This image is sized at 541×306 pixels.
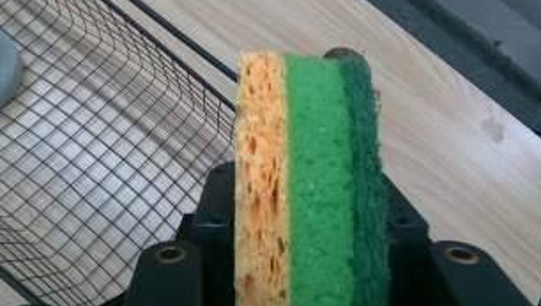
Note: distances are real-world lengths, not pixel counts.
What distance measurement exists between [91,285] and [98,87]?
14.5 cm

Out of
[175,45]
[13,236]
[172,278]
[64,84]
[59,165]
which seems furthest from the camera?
[175,45]

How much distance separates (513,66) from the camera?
49.28 inches

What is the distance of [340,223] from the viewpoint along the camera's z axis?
66mm

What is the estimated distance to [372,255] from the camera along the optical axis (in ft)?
0.212

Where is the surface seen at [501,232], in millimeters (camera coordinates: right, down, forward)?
(199, 69, 333)

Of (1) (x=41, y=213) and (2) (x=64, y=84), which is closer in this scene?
(1) (x=41, y=213)

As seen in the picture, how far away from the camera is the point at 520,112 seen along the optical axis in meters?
1.191

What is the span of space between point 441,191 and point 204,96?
216 mm

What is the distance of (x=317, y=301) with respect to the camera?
0.207 feet

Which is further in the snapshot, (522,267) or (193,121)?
(522,267)

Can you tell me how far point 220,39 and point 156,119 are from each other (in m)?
0.093

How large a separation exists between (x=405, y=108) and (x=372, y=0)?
0.969 metres

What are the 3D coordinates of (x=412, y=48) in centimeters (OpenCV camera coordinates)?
(13.8, -10.1, 38.0)

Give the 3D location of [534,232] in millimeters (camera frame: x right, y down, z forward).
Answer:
(234, 71, 342)

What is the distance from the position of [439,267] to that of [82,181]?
25.6 cm

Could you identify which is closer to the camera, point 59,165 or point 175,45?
point 59,165

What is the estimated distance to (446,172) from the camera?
341 mm

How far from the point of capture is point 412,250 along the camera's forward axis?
0.076 meters

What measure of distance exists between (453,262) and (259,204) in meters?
0.037

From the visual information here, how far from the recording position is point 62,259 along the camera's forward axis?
246 millimetres

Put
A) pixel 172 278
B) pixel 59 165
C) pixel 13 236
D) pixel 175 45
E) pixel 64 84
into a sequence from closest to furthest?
pixel 172 278 → pixel 13 236 → pixel 59 165 → pixel 64 84 → pixel 175 45

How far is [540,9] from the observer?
4.528 feet
